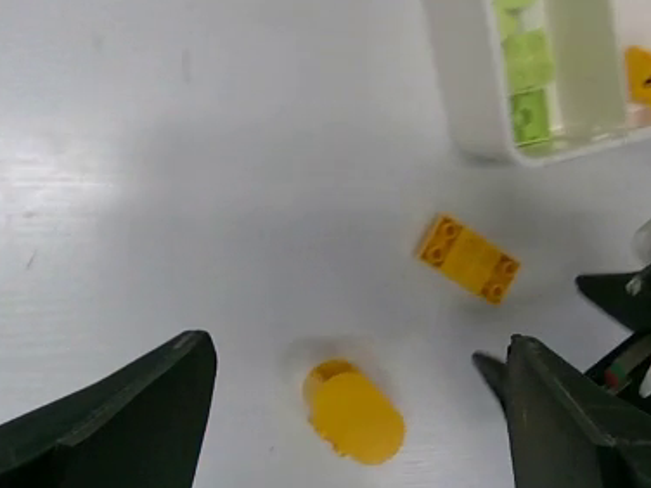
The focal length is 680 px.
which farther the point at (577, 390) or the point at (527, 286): the point at (527, 286)
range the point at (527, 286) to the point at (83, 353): 27.4 cm
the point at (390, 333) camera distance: 42.0 cm
